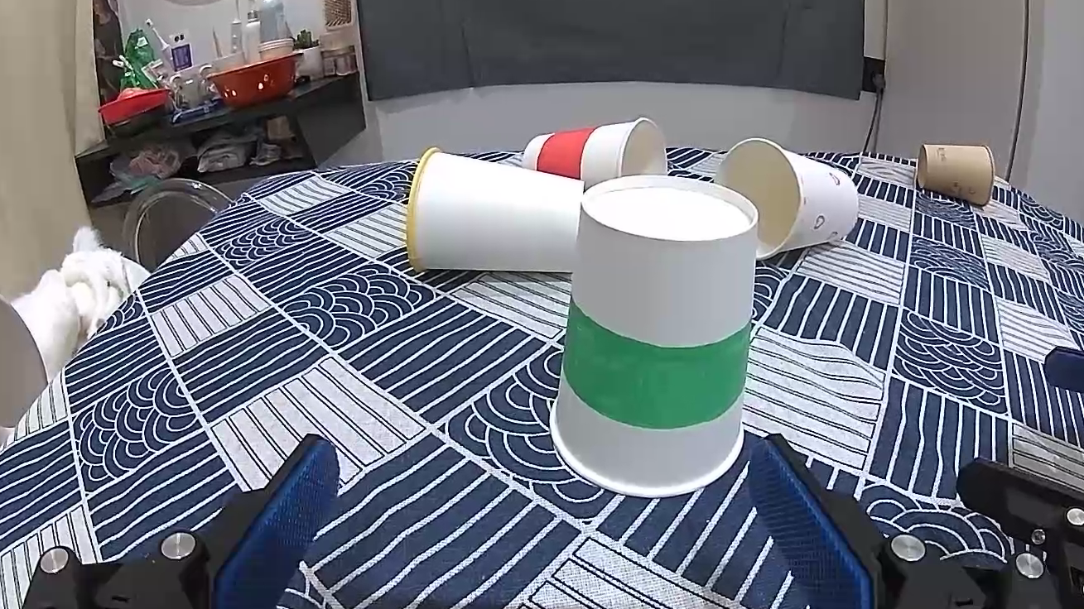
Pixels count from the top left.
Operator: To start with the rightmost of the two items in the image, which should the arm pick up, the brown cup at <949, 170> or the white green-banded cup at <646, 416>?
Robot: the brown cup
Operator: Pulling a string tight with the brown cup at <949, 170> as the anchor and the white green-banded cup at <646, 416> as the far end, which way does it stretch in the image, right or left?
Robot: left
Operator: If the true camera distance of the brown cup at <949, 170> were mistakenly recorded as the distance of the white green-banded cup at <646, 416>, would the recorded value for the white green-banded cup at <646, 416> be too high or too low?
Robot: too high
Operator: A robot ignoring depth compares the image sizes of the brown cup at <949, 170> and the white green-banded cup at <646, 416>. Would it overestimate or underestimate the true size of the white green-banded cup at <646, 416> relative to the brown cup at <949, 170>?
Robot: overestimate
